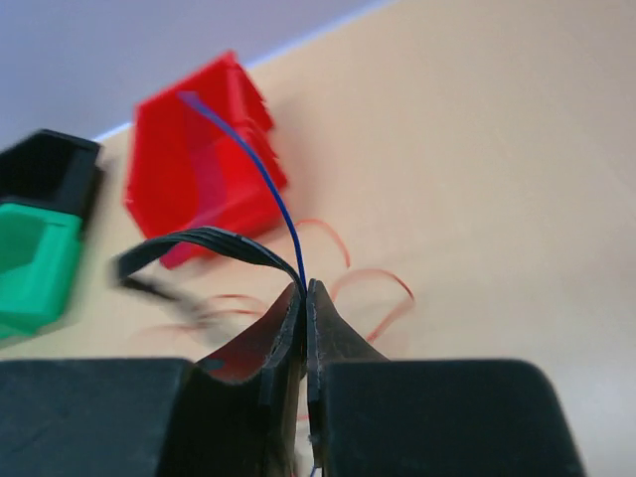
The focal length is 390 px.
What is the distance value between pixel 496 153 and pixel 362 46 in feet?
0.712

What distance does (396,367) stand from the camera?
0.034 meters

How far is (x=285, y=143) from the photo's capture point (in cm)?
39.3

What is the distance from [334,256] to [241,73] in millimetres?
189

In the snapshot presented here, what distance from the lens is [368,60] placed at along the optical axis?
40.6cm

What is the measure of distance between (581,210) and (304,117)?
0.263m

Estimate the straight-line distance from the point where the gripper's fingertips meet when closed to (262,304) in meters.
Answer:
0.166

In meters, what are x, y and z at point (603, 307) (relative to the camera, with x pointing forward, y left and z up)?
(0.212, -0.155, -0.036)

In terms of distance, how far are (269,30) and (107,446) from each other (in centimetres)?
52.8

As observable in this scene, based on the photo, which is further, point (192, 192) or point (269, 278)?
point (192, 192)

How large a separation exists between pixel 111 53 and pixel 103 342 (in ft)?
1.180

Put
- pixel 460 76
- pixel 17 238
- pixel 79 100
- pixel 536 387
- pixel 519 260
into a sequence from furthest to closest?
pixel 79 100 > pixel 17 238 > pixel 460 76 > pixel 519 260 > pixel 536 387

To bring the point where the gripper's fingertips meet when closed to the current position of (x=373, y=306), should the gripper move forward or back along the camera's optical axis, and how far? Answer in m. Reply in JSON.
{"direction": "forward", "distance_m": 0.119}

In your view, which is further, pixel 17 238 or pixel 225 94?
pixel 17 238

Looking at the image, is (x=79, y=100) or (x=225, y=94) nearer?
(x=225, y=94)

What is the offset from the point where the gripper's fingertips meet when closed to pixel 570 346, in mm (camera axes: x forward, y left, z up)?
(61, -141, -38)

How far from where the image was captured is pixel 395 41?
40.4 cm

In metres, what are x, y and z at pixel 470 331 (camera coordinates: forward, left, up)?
(0.235, -0.090, -0.054)

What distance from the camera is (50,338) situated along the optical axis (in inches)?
15.53

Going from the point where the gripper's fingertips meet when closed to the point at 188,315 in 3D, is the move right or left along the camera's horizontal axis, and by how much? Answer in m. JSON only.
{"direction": "left", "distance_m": 0.107}

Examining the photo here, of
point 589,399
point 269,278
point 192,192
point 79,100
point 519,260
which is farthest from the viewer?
point 79,100

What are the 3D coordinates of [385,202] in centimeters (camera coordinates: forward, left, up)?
(30.7, -5.1, 3.0)

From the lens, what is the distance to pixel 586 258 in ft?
0.748

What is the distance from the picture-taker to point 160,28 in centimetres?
46.7

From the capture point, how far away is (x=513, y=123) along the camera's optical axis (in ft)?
0.967

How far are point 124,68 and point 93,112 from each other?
9.8 cm

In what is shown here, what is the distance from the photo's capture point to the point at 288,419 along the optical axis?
0.068 meters
